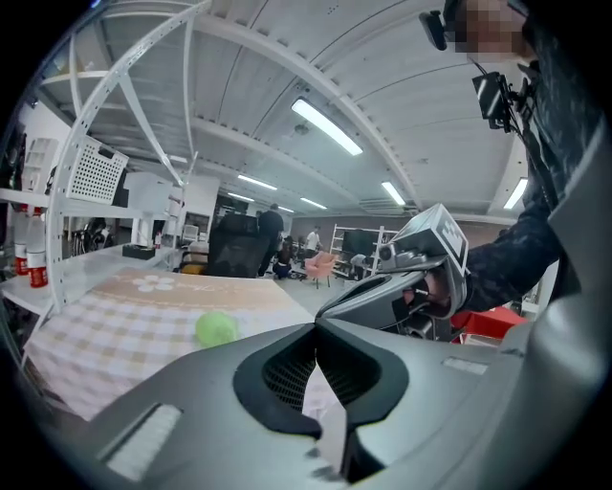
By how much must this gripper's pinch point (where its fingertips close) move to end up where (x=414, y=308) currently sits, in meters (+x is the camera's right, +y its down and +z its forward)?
(0.094, 0.007, 0.005)

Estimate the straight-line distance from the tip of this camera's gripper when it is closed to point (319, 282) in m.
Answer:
3.813

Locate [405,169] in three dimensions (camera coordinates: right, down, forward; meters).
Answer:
(1.935, -1.523, 2.366)

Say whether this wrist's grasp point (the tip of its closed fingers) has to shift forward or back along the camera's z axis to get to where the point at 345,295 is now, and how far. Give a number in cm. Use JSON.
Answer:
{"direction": "forward", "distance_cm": 2.6}

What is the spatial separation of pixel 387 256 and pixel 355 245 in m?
4.684

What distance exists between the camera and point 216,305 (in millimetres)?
418

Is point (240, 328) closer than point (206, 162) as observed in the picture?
Yes

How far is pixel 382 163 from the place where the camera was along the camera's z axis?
7.946 ft

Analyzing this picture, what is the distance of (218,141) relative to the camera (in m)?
2.558

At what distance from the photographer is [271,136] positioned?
7.733 feet

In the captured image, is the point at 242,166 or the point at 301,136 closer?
the point at 301,136

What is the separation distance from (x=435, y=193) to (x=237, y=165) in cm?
543.5

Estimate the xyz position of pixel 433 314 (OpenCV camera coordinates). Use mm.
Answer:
(128, 70, 112)

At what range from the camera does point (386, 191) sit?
3514mm

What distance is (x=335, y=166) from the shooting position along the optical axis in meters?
3.033

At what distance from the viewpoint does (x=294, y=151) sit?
278.4 centimetres

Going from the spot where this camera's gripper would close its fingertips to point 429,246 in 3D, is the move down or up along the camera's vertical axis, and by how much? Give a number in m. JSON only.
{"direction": "up", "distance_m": 0.053}

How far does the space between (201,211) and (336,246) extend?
5066 mm

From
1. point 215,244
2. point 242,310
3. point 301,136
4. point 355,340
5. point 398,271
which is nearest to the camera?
point 355,340

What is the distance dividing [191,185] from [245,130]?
3478mm

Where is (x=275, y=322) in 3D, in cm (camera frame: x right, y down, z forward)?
(-10.4, 24.4, 42.0)

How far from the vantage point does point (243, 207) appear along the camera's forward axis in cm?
520.2

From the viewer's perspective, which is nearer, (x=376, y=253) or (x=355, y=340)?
(x=355, y=340)

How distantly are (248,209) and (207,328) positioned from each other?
560.8 centimetres

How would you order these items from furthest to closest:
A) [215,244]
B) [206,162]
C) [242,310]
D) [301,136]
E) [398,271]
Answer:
[206,162] > [301,136] > [215,244] > [242,310] > [398,271]

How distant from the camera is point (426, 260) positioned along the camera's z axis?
0.116m

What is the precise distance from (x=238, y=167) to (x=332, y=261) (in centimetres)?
393.2
